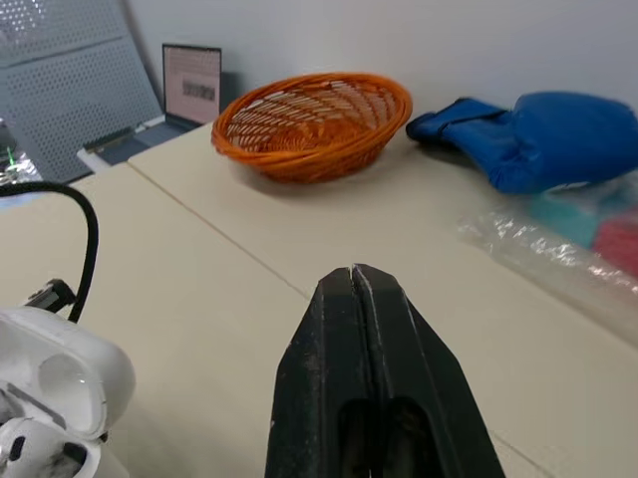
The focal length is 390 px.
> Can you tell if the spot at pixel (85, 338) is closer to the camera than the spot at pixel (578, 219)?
Yes
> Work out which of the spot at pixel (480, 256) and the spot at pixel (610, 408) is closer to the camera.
The spot at pixel (610, 408)
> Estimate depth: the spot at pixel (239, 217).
Approx. 49.7 cm
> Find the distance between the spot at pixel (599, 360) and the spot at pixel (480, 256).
Approx. 13.7 cm
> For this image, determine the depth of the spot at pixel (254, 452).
Approx. 26.7 cm
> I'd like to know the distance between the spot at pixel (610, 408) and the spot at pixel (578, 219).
Approx. 18.4 cm
